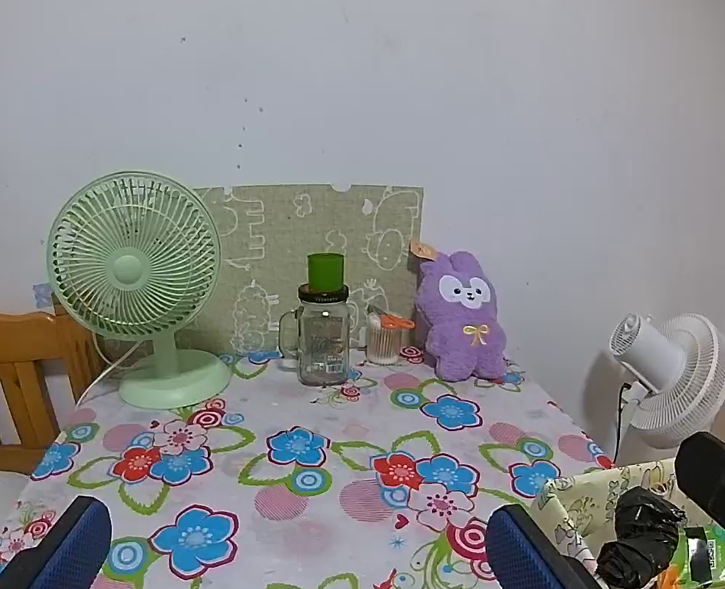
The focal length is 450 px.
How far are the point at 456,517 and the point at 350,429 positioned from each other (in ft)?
0.622

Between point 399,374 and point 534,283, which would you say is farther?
point 534,283

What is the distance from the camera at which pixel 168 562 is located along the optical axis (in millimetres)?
313

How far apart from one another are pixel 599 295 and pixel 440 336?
0.442 meters

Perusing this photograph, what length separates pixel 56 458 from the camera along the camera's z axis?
0.428m

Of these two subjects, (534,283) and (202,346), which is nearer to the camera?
(202,346)

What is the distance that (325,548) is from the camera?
0.352m

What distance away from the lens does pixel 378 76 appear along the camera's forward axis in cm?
69.0

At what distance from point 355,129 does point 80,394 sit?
25.81 inches

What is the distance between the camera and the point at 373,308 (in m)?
0.790

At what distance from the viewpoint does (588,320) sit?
899mm

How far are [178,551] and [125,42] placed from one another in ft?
2.401

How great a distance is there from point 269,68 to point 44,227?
0.456 m

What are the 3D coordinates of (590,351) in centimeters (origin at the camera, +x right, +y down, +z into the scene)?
(51.8, 10.6, 92.3)

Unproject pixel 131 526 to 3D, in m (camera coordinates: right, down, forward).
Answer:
(-0.216, 0.216, 0.347)

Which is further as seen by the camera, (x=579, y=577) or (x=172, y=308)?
(x=172, y=308)

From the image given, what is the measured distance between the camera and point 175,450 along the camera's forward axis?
0.474 m

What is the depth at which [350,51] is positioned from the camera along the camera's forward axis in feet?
2.194

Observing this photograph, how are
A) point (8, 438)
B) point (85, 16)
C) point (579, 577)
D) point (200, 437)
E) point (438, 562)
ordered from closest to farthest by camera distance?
point (579, 577)
point (438, 562)
point (200, 437)
point (85, 16)
point (8, 438)

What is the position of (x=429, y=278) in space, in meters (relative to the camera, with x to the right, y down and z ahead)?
(0.110, -0.027, 0.741)

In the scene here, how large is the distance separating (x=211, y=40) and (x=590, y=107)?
70.2cm

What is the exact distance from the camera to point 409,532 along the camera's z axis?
37.6cm

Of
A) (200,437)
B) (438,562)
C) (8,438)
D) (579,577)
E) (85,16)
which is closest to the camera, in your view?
(579,577)
